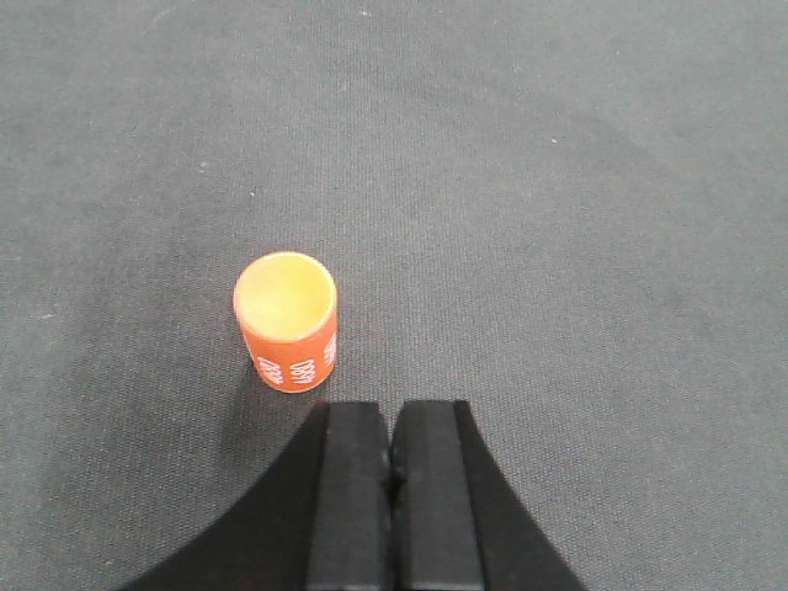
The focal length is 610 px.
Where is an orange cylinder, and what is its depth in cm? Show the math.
Pixel: (286, 292)
Opposite edges: (239, 321), (336, 321)
Span in pixels = 336 - 239 = 97 px
True span ~ 4.2 cm
Depth = focal length * true span / span in pixels = 610 * 4.2 / 97 = 26.4 cm
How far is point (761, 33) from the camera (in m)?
0.471
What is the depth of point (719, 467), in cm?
31.6
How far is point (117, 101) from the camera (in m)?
0.412
